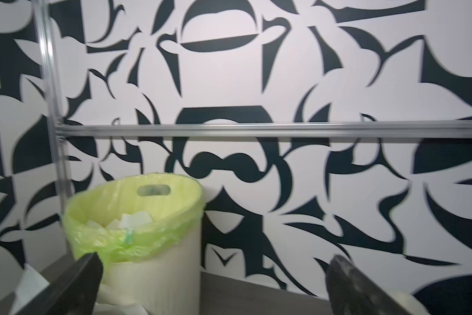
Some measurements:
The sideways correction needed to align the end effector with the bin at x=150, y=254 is 0.11 meters left.
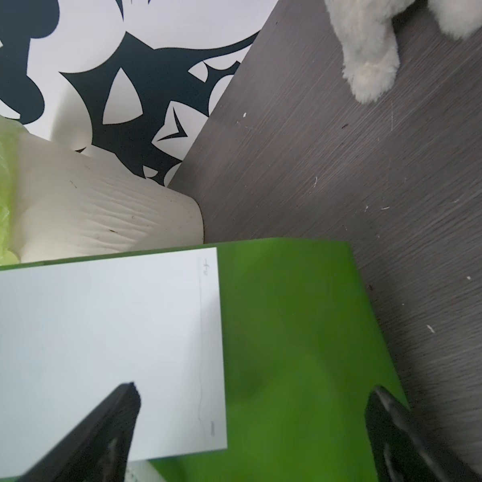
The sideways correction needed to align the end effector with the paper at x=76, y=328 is 0.10 meters left.
